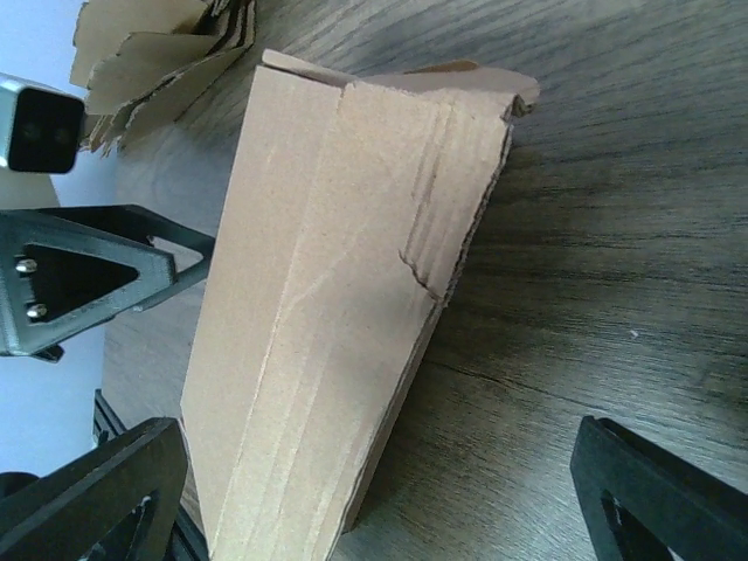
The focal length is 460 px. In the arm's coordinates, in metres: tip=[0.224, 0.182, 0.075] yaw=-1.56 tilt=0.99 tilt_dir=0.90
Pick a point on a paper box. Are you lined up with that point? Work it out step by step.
Paper box: at (362, 184)
Where the gripper would land if it went straight down: (545, 411)
Error right in the image ≈ -0.013 m
Error up in the image ≈ 0.061 m
Image right, in the arm's axes = (cos(yaw), sin(yaw)) = (cos(-1.56), sin(-1.56)) = (0.011, -1.000)
Image up, in the arm's axes = (-sin(yaw), cos(yaw)) = (1.000, 0.011)
Move = error right × image right + error up × image up = -0.013 × (0.011, -1.000) + 0.061 × (1.000, 0.011) = (0.061, 0.014) m
New position = tip + move = (0.224, 0.182) + (0.061, 0.014) = (0.285, 0.196) m
Distance to move = √(0.061² + 0.014²) = 0.063 m
Lined up (within 0.02 m)? 0.063 ≥ 0.02, so no
